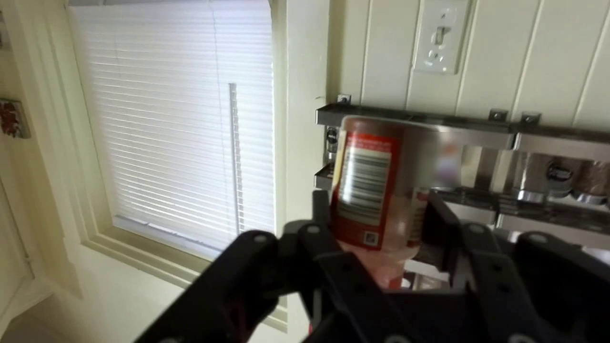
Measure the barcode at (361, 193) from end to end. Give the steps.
True span ≈ 2.9 cm
Endpoints: (356, 221), (369, 149)
Span in the image = sqrt((369 - 356)^2 + (221 - 149)^2) = 73 px
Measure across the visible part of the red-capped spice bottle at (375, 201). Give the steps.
True span ≈ 3.8 cm
Endpoints: (332, 193), (424, 210)
Span in the image = sqrt((424 - 332)^2 + (210 - 193)^2) = 94 px
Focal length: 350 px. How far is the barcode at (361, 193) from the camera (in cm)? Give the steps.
Distance from the camera = focal length * true span / span in the image = 350 * 2.9 / 73 = 13.9 cm
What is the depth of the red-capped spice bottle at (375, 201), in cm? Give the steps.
Distance from the camera = focal length * true span / span in the image = 350 * 3.8 / 94 = 14.1 cm
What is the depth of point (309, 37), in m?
0.644
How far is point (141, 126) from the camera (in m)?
1.085
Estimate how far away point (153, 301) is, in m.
1.173
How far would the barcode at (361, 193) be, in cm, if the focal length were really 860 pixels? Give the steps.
Distance from the camera = focal length * true span / span in the image = 860 * 2.9 / 73 = 34.2 cm
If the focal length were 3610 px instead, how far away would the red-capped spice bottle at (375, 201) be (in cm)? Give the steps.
Distance from the camera = focal length * true span / span in the image = 3610 * 3.8 / 94 = 145.9 cm
